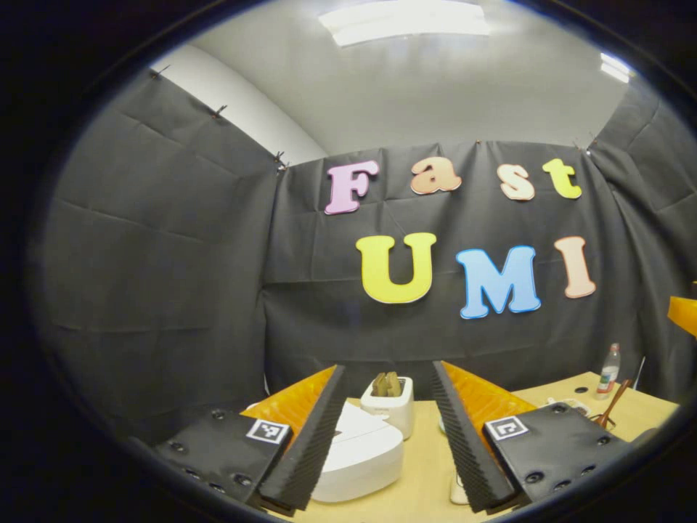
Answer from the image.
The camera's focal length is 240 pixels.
Please give distance of the spot at (279,107) from the spot at (413,384). Use meters. 3.15 meters
Please give distance of the spot at (399,273) from the white toaster seen at (389,403). Use meters. 0.59 meters
Please give distance of the spot at (194,198) from the spot at (531,189). Use meters. 1.54 meters
Please give distance of the spot at (358,402) from the spot at (310,222). Use meters. 1.01 meters
the depth at the spot at (358,402)? Use meters. 0.79 meters
From this vantage point, how far off is the white toaster seen at (389,403)? Use meters. 0.50 meters
